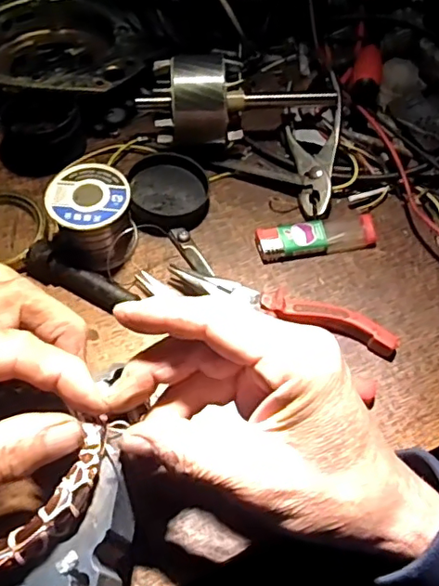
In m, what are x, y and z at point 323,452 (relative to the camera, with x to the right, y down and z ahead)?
(0.041, 0.063, 0.220)

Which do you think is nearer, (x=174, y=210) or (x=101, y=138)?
(x=174, y=210)

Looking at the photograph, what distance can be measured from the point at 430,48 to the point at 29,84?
329mm

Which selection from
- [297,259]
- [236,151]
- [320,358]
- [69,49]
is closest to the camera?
[320,358]

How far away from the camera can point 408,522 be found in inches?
9.06

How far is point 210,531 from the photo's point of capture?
0.294 metres

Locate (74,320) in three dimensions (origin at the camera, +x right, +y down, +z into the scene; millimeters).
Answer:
(-66, 13, 254)

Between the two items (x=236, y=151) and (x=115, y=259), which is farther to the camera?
(x=236, y=151)

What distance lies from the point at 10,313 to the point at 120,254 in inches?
5.56

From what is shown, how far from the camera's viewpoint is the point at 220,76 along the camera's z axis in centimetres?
37.6

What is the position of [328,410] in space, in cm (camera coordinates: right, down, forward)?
(4.3, 4.6, 21.8)

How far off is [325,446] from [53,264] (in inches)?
8.70

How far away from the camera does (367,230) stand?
386 mm

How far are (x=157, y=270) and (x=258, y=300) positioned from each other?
0.248 ft

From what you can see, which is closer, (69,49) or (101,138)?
(101,138)

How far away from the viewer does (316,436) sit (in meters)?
0.218

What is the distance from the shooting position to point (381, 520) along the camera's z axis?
0.741 ft

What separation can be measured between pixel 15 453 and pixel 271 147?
0.312m

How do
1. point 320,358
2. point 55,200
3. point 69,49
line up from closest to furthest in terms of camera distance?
point 320,358 < point 55,200 < point 69,49

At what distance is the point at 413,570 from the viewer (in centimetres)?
22.9

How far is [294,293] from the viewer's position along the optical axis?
36.8cm

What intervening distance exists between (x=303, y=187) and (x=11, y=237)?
0.212 meters

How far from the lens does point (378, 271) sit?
14.88 inches
